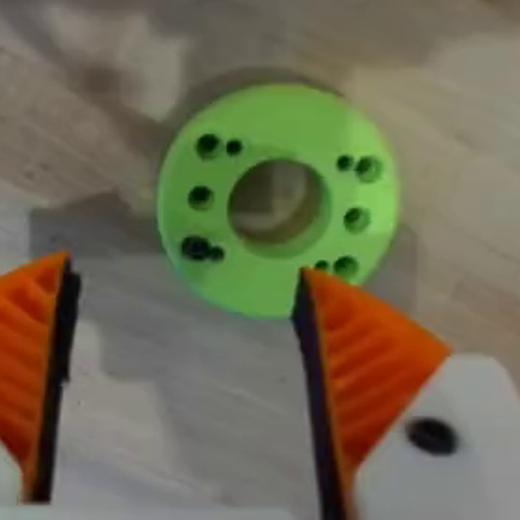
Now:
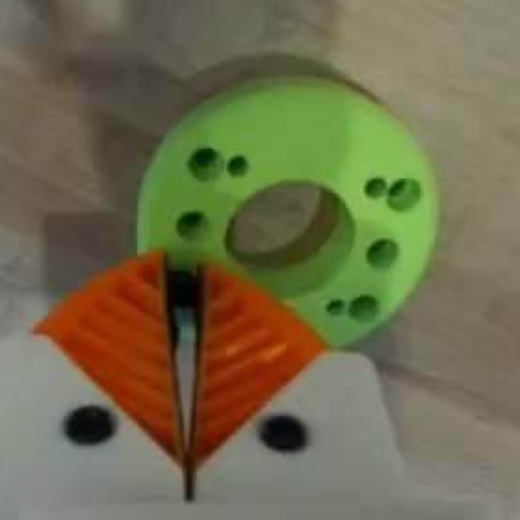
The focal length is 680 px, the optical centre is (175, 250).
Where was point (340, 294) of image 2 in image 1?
[324, 256]
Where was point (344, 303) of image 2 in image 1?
[328, 264]
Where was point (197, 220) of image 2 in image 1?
[206, 193]
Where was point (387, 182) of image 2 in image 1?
[354, 159]
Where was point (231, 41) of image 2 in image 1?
[234, 58]
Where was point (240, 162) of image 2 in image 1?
[236, 144]
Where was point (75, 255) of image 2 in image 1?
[107, 230]
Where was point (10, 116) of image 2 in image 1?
[62, 112]
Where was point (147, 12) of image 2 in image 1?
[171, 34]
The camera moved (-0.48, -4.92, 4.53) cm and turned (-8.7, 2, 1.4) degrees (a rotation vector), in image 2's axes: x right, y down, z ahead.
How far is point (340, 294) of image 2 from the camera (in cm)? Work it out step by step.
Same point in image 1: (324, 256)
Lens distortion: small
With the camera's turn undone = (324, 256) rotated by (8.7, -2, -1.4) degrees = (300, 149)
Shift in y = 149 − 294 = -145 px
Pixels from centre = 149 − 250 = -101 px
Depth = (focal length × move down − pixels from centre × move ahead) ÷ shift = (680 × (-4.92) − (-101) × 4.53) ÷ (-145) = (-3345.6 − (-457.53)) ÷ (-145) = -2888.07 ÷ (-145) = 19.9 cm
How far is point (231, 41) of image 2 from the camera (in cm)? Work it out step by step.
Same point in image 1: (234, 58)
Lens distortion: small
With the camera's turn undone = (234, 58) rotated by (8.7, -2, -1.4) degrees = (207, -60)
Shift in y = -60 − 41 = -101 px
Pixels from centre = -60 − 250 = -310 px
Depth = (focal length × move down − pixels from centre × move ahead) ÷ shift = (680 × (-4.92) − (-310) × 4.53) ÷ (-101) = (-3345.6 − (-1404.3)) ÷ (-101) = -1941.3 ÷ (-101) = 19.2 cm
